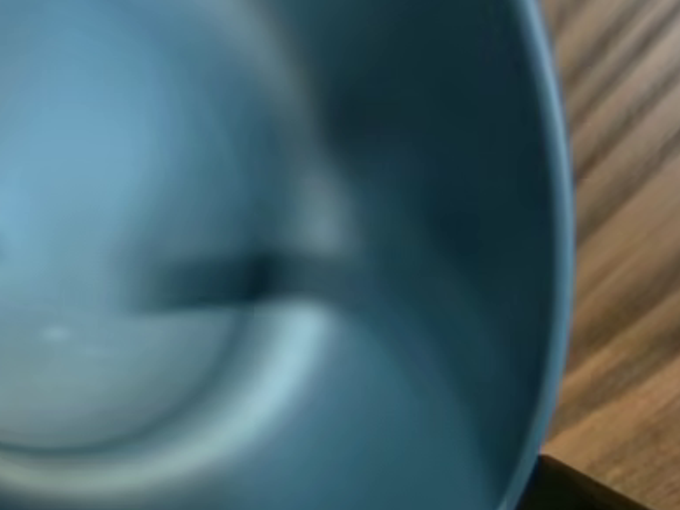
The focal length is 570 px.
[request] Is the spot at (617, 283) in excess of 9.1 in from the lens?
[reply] no
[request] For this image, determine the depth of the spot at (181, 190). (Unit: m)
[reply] 0.112 m
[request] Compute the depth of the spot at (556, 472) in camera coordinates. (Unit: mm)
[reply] 88 mm
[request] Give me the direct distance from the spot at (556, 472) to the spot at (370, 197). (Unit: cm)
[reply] 5.4 cm
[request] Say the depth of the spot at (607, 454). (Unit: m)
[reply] 0.137 m
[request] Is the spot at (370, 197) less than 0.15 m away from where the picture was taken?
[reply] yes
